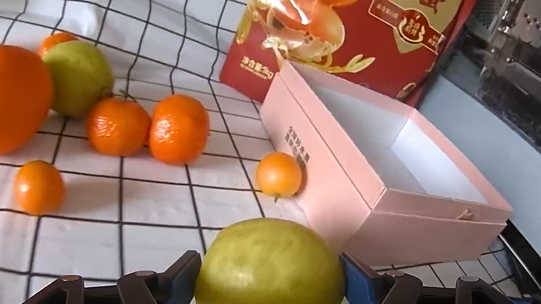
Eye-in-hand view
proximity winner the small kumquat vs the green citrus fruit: the green citrus fruit
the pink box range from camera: 19.9 cm
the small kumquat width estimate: 3.7 cm
